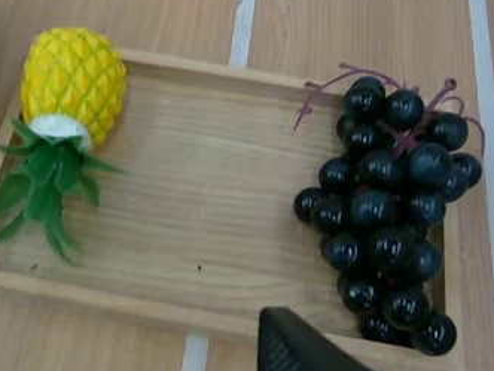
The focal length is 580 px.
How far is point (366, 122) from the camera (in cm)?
31.3
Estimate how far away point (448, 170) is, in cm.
28.5
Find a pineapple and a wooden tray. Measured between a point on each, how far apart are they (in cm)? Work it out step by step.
Pineapple: pixel (75, 73), depth ≈ 30.4 cm
Wooden tray: pixel (194, 242), depth ≈ 32.4 cm
Offset across the image ≈ 11.0 cm
Depth offset = 32.4 - 30.4 = 2.0 cm
Straight-line distance = √(offset across the image² + depth offset²) = √(11.0² + 2.0²) = 11.2 cm
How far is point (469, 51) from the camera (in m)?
0.393
